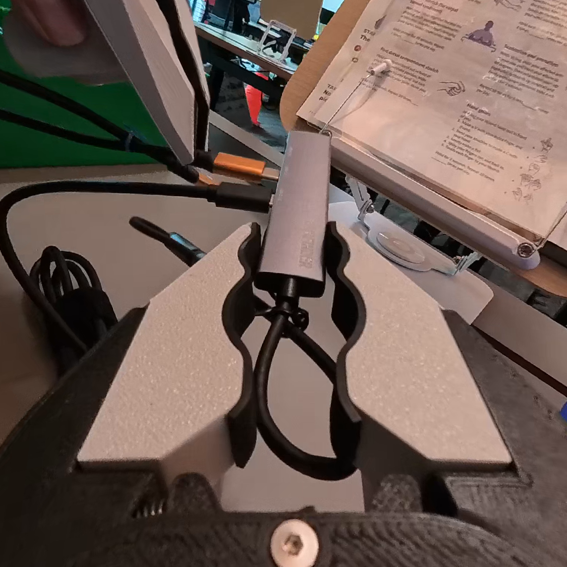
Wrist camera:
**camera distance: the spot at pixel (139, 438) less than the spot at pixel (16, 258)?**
Yes

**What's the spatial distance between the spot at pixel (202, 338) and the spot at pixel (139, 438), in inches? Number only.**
0.9

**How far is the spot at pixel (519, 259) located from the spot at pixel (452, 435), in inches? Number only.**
11.3

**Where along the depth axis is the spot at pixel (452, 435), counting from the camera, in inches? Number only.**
2.6

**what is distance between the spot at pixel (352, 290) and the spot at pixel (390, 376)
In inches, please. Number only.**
1.1

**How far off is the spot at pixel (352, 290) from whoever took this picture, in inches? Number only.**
3.9

